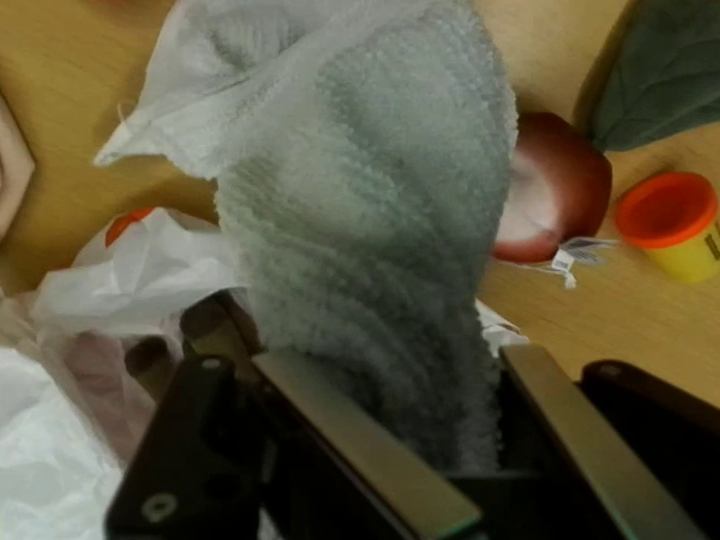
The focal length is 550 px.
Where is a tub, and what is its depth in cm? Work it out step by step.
Pixel: (670, 218)
Edges: (659, 173), (680, 279)
Apparent size = √((680 - 659)² + (279 - 173)²) = 108 px
Real size ≈ 6.4 cm
Distance = focal length · real size / apparent size = 550 · 6.4 / 108 = 32.6 cm
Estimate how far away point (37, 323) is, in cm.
35.1
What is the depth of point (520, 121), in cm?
28.7
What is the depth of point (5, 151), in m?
0.325
